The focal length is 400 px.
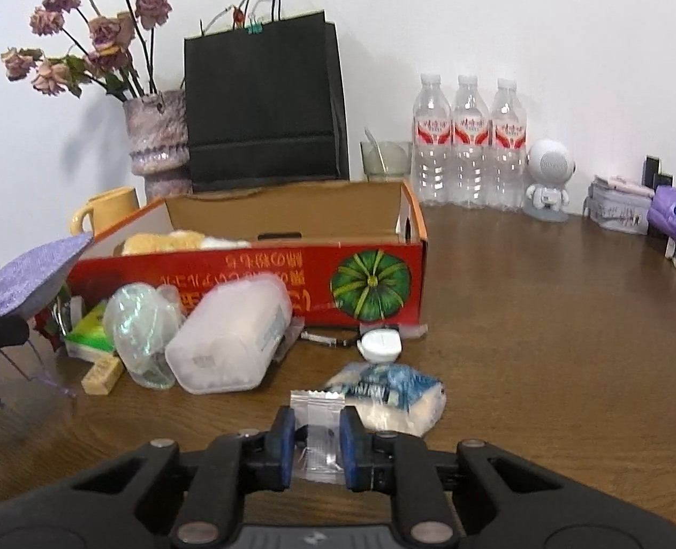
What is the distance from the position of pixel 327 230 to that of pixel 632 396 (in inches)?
15.70

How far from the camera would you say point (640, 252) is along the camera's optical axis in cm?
46.2

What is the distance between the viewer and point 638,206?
0.53 m

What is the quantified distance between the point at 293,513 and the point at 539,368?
0.635 ft

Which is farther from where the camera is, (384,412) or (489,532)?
(384,412)

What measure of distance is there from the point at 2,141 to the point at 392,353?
126.8 cm

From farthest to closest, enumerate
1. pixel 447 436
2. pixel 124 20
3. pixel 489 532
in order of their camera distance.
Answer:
pixel 124 20
pixel 447 436
pixel 489 532

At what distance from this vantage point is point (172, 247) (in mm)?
343

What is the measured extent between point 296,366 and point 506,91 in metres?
0.56

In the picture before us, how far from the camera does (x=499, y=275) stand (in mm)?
393

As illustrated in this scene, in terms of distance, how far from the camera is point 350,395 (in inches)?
8.57

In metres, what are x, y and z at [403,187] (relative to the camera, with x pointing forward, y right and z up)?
(0.468, 0.079, 0.106)

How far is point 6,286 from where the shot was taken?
206mm

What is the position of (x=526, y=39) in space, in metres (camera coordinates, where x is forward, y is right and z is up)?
(0.543, 0.325, 0.412)

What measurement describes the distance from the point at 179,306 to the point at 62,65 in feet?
1.90

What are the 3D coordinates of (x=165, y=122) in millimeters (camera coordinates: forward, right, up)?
(622, -297, 277)

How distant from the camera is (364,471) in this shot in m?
0.09

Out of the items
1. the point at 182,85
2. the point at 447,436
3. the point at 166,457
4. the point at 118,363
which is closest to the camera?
the point at 166,457

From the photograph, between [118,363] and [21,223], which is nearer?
[118,363]

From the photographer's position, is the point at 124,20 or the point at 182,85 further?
the point at 182,85

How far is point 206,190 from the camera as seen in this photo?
2.126 feet

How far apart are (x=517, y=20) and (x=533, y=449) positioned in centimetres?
67.0

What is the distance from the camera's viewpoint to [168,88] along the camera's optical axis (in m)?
0.70
